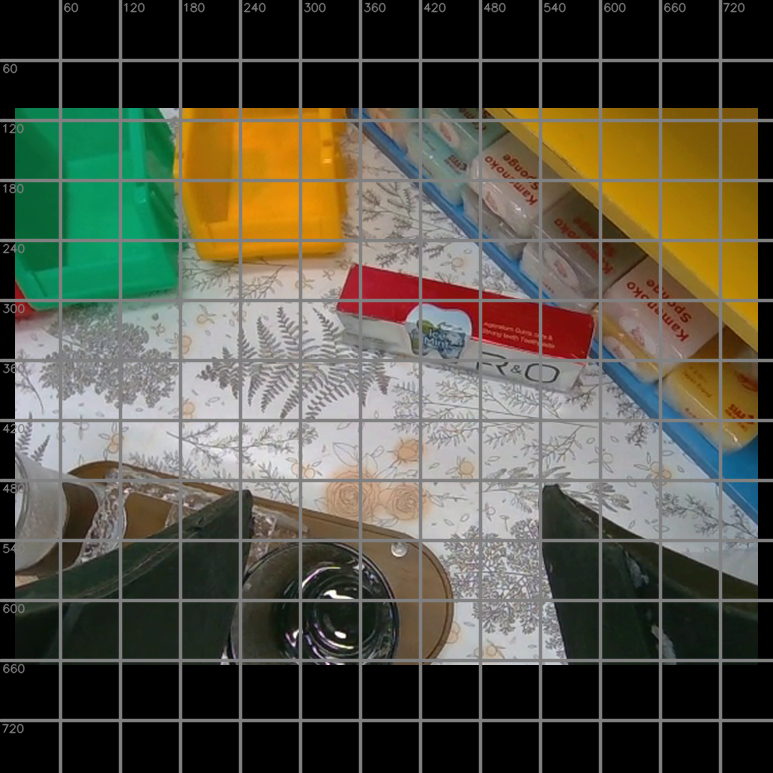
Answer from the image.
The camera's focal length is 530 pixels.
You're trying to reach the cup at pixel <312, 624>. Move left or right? left
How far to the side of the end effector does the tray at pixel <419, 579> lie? 0.015 m right
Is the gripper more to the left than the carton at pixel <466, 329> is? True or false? true
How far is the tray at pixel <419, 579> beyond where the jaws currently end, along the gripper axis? about 0.071 m
